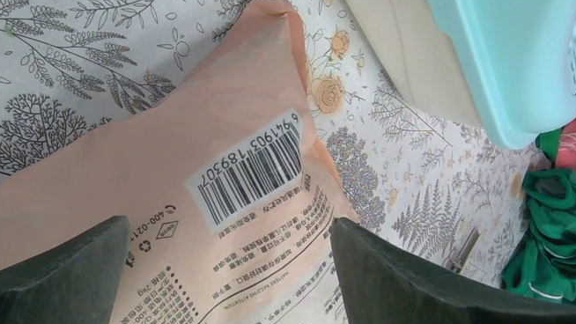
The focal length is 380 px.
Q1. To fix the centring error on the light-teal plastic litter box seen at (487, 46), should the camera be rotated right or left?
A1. right

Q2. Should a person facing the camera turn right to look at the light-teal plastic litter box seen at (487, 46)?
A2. no

